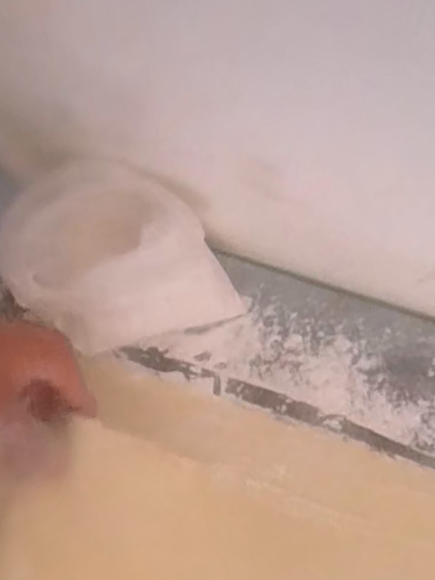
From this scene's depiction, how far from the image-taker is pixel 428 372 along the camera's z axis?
0.445 m

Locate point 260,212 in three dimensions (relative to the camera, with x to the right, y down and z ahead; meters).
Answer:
(0.029, -0.052, 0.393)

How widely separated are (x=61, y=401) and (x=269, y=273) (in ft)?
0.631

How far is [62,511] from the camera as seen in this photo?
366 mm

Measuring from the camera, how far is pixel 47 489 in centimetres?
36.6

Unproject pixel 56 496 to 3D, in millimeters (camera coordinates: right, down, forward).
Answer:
(-99, 127, 367)

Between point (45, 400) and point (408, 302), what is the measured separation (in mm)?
275

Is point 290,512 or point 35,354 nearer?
point 35,354

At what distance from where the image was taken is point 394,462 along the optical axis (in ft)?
1.399

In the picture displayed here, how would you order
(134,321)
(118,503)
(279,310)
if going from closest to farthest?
(118,503)
(134,321)
(279,310)

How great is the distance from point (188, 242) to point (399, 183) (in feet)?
0.467

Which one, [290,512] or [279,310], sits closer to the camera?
[290,512]

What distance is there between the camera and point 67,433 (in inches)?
14.66

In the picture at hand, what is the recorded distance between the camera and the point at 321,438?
17.00 inches

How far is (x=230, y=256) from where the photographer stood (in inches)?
18.64

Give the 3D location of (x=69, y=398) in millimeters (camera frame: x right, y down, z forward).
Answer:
(-92, 68, 371)

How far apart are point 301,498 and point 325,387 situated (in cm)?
8.2

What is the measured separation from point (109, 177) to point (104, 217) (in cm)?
2.8

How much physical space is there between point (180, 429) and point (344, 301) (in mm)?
163

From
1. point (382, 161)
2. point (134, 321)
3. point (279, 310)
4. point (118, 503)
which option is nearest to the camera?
point (382, 161)

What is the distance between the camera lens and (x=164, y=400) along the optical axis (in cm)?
43.4

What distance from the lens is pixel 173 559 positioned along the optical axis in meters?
0.381

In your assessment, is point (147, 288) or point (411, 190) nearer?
point (411, 190)
